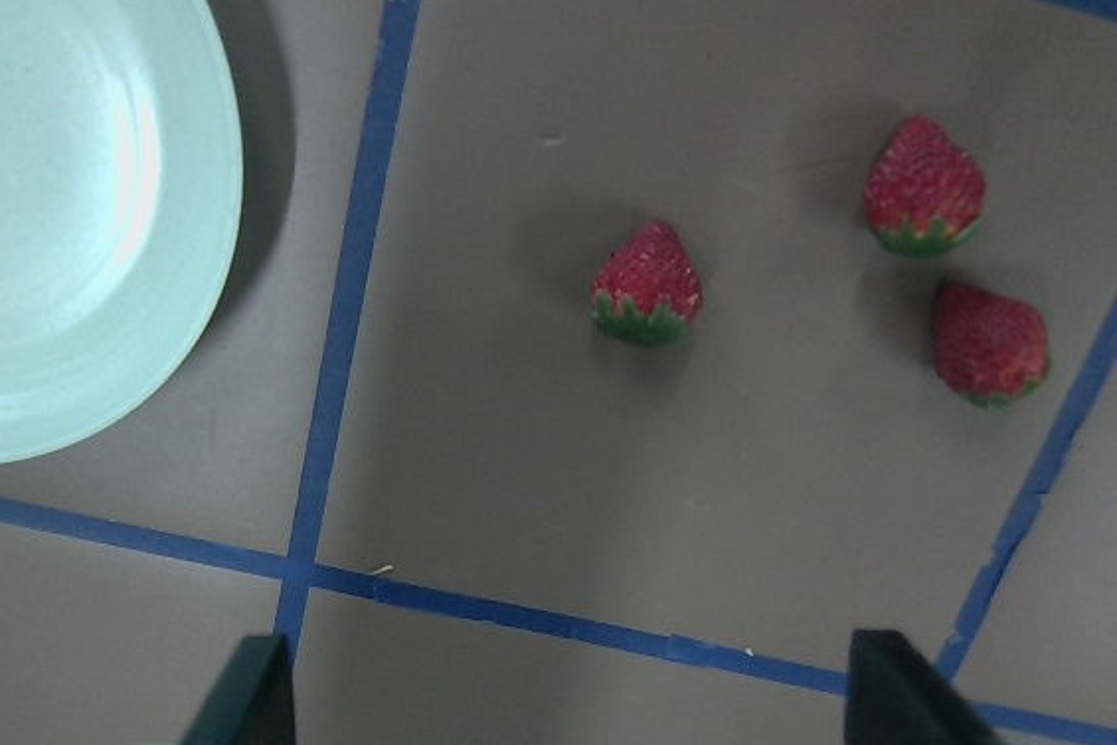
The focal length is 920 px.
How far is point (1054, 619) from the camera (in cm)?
33.2
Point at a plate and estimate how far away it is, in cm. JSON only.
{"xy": [46, 145], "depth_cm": 27.1}
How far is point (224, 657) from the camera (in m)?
0.34
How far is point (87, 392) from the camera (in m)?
0.29
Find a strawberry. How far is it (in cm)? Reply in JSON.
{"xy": [926, 188], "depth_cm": 25.0}
